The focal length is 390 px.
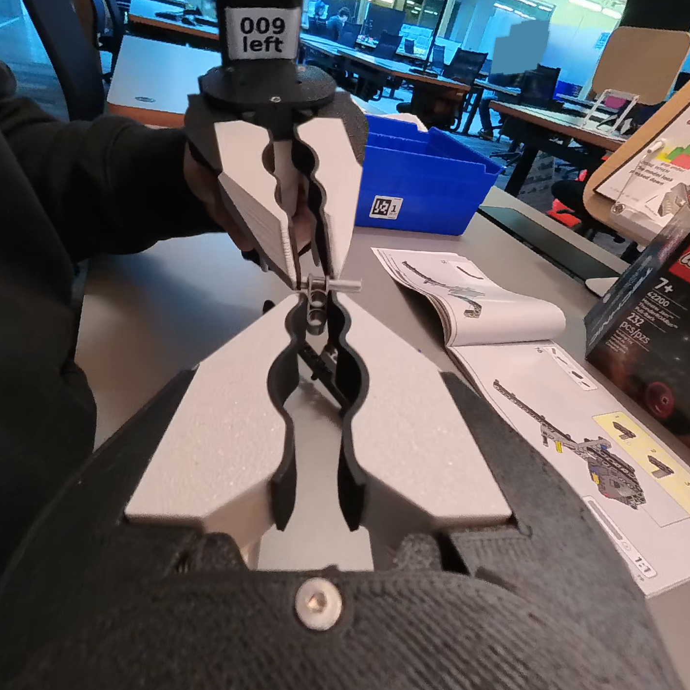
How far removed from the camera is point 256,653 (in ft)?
0.151

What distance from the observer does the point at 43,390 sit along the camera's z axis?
0.579 ft

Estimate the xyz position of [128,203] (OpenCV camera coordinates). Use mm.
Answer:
(-165, -109, 284)

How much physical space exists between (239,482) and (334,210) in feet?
0.404

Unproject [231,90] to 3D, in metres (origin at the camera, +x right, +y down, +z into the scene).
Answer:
(-0.059, -0.133, 0.195)

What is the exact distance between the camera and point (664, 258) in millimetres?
340

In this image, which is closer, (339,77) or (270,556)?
(270,556)

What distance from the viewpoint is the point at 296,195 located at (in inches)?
8.80

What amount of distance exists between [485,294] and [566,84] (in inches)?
246.35

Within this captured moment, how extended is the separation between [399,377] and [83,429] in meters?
0.179

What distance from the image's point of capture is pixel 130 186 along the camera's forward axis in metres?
0.279

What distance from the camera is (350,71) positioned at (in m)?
3.648

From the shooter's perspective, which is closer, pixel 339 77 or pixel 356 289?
pixel 356 289

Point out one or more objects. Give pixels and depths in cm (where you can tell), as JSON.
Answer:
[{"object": "black sleeve", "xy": [78, 177], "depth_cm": 27.5}, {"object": "open instruction booklet", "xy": [558, 409], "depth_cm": 32.5}, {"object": "small grey Lego connector", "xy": [315, 307]}, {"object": "light grey axle", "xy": [344, 284]}]

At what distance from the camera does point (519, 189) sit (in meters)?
2.467

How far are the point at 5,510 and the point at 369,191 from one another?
0.459m

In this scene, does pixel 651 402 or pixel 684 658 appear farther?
pixel 651 402

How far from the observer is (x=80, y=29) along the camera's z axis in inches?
43.55
